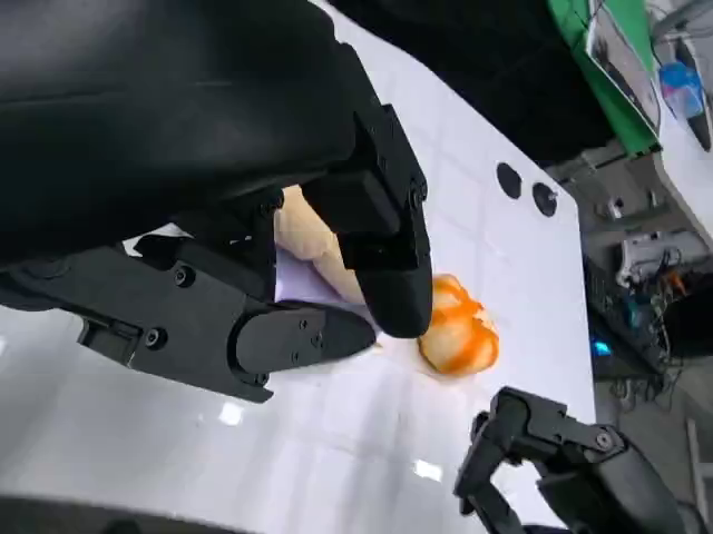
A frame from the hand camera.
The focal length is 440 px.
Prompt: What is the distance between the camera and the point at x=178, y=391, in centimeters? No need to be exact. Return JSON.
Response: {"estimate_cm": 29}

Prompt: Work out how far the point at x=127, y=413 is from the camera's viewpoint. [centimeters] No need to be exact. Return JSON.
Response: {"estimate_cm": 27}

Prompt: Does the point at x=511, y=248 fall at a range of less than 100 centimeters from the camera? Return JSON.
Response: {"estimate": true}

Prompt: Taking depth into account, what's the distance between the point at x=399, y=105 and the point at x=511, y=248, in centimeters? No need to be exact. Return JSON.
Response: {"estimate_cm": 25}

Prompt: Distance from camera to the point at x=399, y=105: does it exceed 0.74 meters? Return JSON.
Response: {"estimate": false}

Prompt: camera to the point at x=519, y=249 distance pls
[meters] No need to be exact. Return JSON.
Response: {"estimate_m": 0.62}

